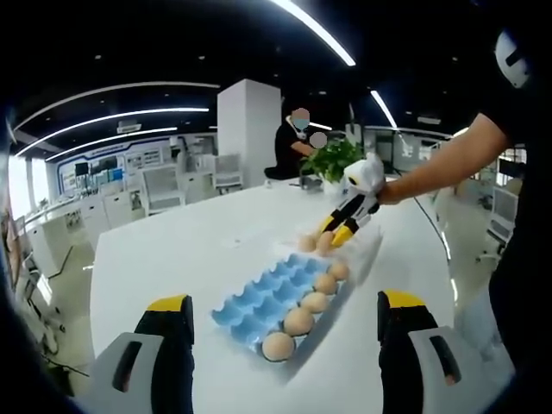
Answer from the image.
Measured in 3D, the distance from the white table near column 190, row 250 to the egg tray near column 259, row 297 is 30.3 cm.
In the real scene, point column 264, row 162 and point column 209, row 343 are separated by 355.8 cm, point to point.
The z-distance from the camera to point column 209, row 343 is 20.8 cm.
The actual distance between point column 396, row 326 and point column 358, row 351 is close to 20.1 cm.
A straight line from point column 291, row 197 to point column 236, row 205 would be 29.4 cm long.
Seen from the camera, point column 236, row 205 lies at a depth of 87.2 cm.
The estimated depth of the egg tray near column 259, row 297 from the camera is 28.2 cm.
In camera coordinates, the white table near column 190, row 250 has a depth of 47.7 cm.
